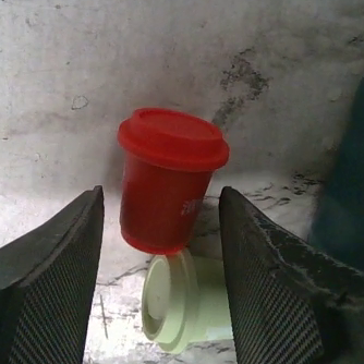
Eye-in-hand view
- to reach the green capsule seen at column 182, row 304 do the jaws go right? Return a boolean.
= true
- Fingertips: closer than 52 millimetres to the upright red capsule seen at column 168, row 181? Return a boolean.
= true
